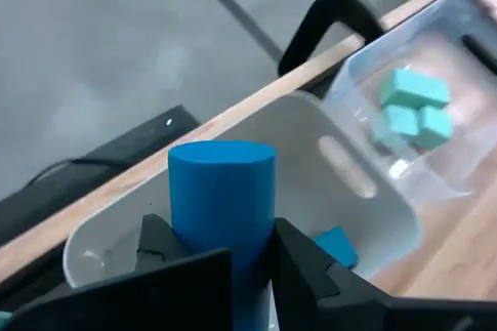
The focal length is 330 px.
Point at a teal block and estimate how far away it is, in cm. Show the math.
Location: (410, 89)
Opposite edges: (380, 87), (448, 89)
Size in the image = sqrt((448 - 380)^2 + (89 - 87)^2) = 68 px
Real size ≈ 6.8 cm
Distance from the camera = focal length * real size / size in the image = 330 * 6.8 / 68 = 33.0 cm
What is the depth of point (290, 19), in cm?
156.9
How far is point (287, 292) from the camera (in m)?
0.081
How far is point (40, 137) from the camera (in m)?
1.103
